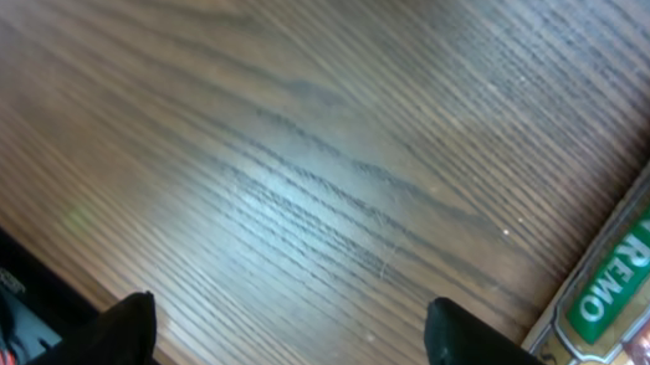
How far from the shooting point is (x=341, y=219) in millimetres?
181

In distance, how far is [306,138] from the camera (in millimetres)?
170

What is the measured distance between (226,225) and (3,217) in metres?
0.155

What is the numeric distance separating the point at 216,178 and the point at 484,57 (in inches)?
4.82

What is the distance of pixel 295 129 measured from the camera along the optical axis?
17.0 centimetres

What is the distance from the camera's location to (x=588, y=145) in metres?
0.148

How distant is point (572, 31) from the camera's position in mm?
136

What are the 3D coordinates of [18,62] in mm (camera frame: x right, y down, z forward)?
(-155, -60, 188)

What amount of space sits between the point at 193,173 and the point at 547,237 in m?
0.154

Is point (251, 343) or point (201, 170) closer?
point (201, 170)

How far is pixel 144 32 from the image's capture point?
16.8cm

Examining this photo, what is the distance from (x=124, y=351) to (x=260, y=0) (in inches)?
5.10

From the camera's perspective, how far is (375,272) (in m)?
0.187

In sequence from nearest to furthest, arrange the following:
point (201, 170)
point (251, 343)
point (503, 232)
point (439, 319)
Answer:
point (439, 319), point (503, 232), point (201, 170), point (251, 343)

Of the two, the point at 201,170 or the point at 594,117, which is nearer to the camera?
the point at 594,117

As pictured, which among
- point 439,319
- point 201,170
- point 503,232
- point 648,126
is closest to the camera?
point 439,319

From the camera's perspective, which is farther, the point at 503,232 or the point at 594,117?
the point at 503,232

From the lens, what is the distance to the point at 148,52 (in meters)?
0.171

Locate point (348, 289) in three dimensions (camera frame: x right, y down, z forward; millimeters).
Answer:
(11, 51, 195)

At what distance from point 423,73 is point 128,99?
0.435ft

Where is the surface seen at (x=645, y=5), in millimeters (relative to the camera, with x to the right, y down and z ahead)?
(98, -54, 129)

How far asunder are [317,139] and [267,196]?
3.7cm

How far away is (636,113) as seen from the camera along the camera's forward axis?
5.55 inches
